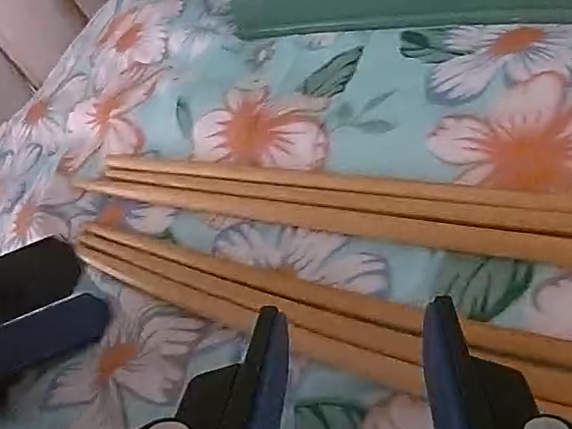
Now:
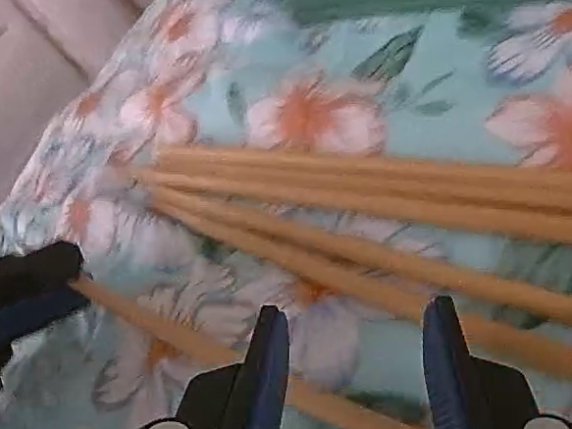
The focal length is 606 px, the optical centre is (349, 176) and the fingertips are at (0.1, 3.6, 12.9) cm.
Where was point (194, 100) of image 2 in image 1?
[142, 111]
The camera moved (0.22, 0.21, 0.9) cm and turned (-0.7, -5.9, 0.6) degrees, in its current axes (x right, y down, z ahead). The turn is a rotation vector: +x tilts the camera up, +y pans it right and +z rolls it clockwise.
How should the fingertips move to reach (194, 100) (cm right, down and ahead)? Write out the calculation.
Same point in image 1: (142, 111)
Lens distortion: too large to triangulate
Depth by eye ≈ 26.3 cm
Right of the camera ≈ -6.9 cm
Down from the camera ≈ -3.4 cm
Offset = (right, down, depth) − fingertips = (-6.9, -3.4, 26.3) − (0.1, 3.6, 12.9) = (-7.0, -7.0, 13.4) cm
If I closed now, would that point be between the fingertips? no
